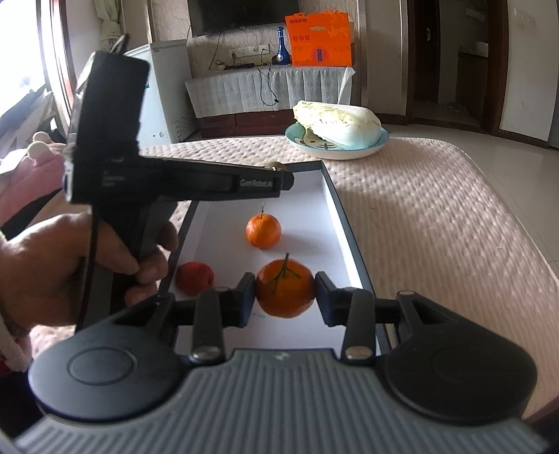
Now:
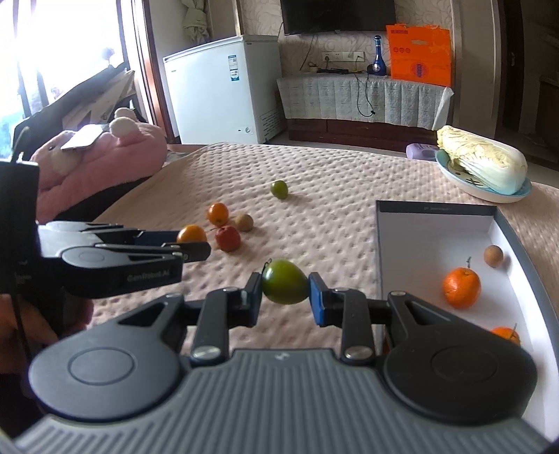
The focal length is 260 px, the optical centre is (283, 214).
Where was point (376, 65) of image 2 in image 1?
[280, 56]
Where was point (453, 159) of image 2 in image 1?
[307, 129]
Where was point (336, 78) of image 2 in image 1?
[240, 73]
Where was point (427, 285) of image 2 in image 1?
[240, 234]
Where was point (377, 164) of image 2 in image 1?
[236, 146]
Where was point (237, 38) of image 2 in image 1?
[145, 47]
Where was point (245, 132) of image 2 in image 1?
[159, 137]
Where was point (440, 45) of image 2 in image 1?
[339, 28]
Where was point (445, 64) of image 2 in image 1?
[345, 45]
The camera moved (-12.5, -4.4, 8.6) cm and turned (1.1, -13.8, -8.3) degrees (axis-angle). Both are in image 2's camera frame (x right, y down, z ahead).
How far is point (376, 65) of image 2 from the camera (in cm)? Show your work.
Match in image 1: (280, 56)
Lens distortion: too large to triangulate
Depth ≈ 157.7 cm
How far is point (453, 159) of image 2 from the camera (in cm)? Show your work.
Match in image 1: (307, 129)
Lens distortion: too large to triangulate
Depth ≈ 40.3 cm
